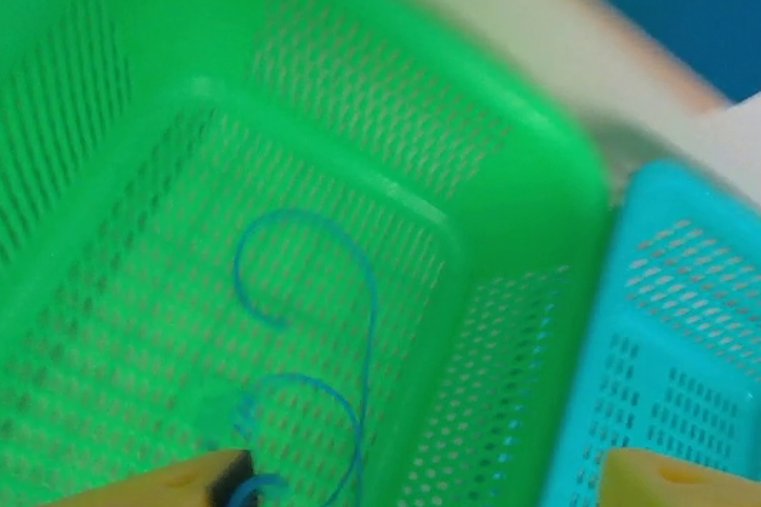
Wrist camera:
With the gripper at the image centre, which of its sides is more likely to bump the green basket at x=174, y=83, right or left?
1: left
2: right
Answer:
1
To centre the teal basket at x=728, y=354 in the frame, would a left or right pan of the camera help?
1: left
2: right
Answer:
2
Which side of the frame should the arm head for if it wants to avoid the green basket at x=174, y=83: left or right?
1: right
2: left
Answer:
1
